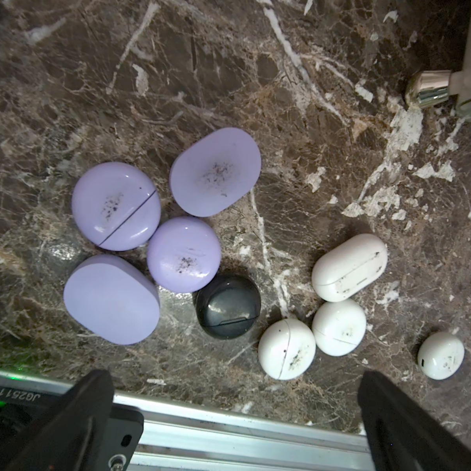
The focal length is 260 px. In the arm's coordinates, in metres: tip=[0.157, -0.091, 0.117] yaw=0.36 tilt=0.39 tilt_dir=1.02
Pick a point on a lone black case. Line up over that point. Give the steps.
Lone black case: pixel (227, 306)
Spot straight below the gripper: (194, 285)
Offset right in the image ≈ 0.023 m
Offset up in the image ≈ -0.018 m
Image right, in the arm's axes = (cos(yaw), sin(yaw)) = (cos(0.36), sin(0.36)) = (0.936, 0.352)
Image up, in the arm's axes = (-sin(yaw), cos(yaw)) = (-0.352, 0.936)
Move = offset right × image right + offset up × image up = 0.023 × (0.936, 0.352) + (-0.018) × (-0.352, 0.936) = (0.028, -0.009) m
New position = tip + move = (0.157, -0.091) + (0.028, -0.009) = (0.185, -0.100) m
Length of the move = √(0.028² + (-0.009)²) = 0.029 m
Lined up before the move (within 0.02 m)? 0.029 ≥ 0.02, so no
